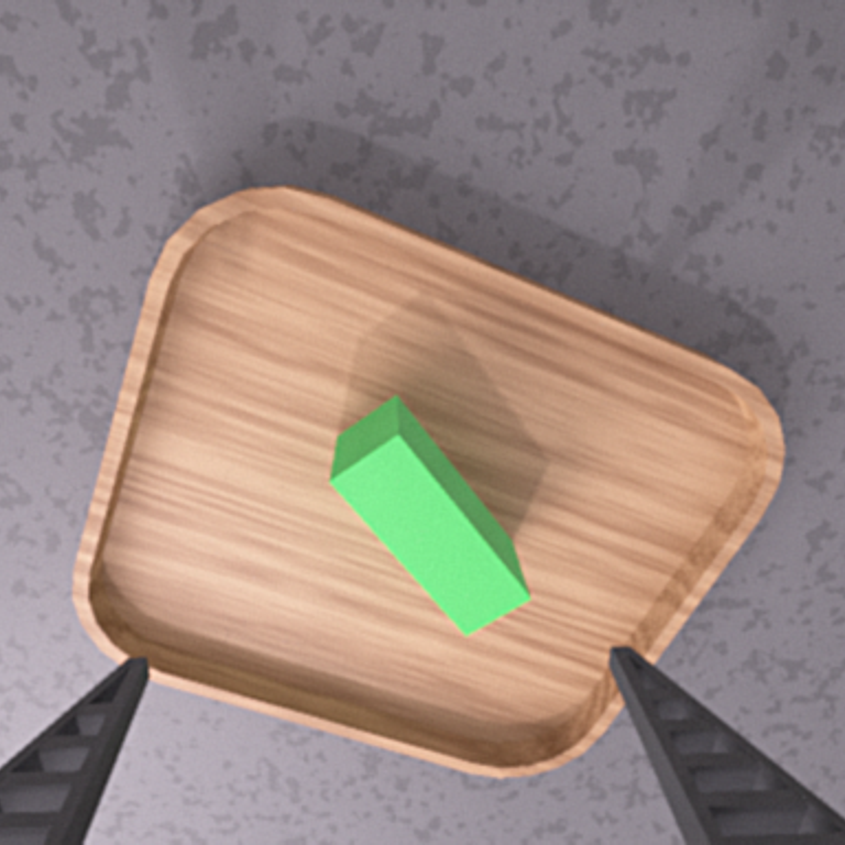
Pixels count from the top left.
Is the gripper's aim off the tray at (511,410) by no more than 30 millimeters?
no
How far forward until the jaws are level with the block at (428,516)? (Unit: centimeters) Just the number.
3.8
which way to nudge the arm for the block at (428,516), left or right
right
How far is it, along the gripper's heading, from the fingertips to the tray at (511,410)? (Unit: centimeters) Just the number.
6.6
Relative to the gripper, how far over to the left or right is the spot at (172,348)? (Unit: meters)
0.058 left
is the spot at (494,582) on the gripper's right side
yes
